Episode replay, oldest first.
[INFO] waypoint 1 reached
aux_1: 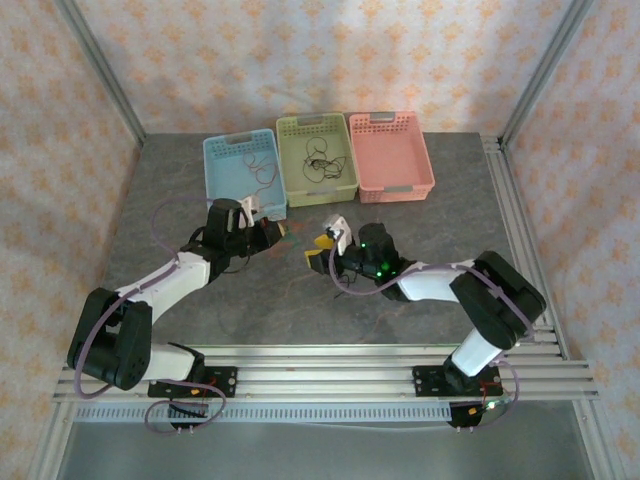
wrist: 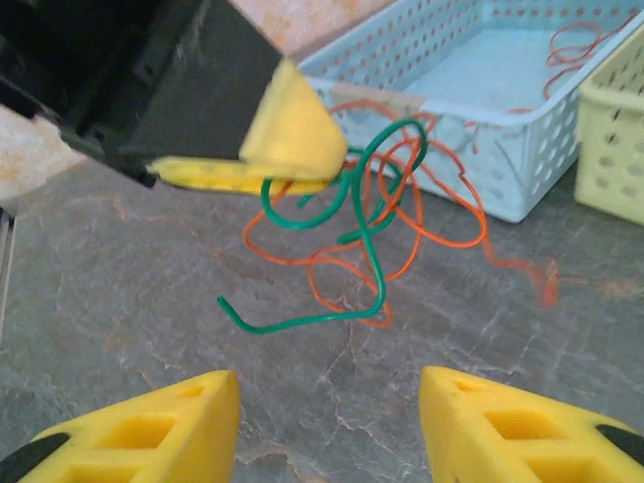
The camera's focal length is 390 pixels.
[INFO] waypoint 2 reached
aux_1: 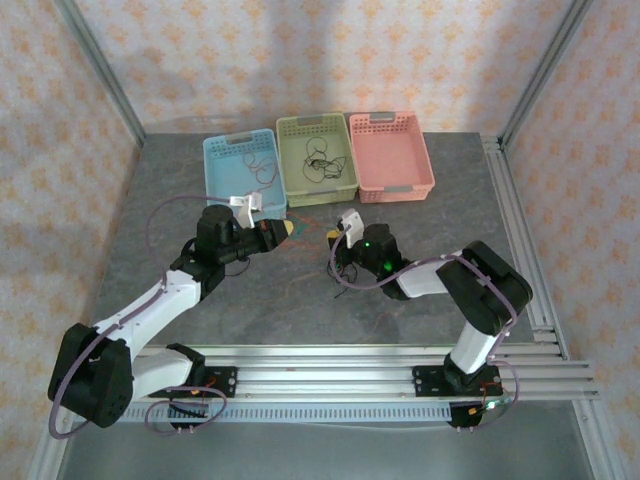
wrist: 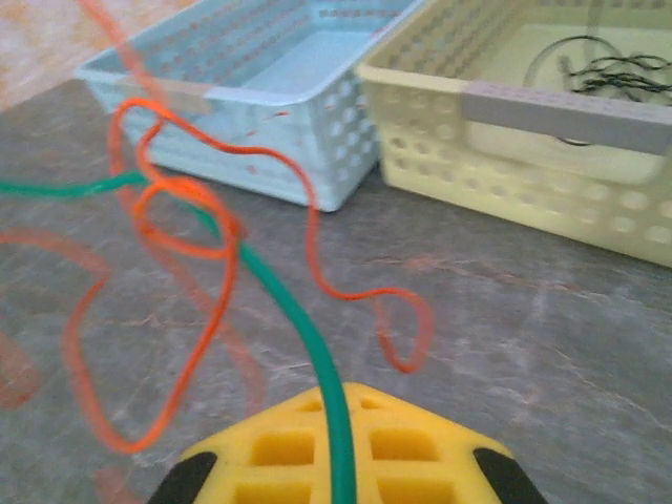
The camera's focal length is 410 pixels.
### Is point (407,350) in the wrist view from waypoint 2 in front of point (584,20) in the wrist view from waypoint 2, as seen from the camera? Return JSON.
{"estimate": true}

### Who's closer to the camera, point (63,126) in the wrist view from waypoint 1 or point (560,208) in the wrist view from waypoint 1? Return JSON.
{"estimate": "point (63,126) in the wrist view from waypoint 1"}

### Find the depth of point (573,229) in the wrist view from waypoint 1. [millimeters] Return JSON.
{"estimate_mm": 239}

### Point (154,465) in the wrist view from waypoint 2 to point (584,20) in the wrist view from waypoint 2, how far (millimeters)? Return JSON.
{"estimate_mm": 461}

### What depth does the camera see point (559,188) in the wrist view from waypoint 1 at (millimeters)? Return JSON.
{"estimate_mm": 265}

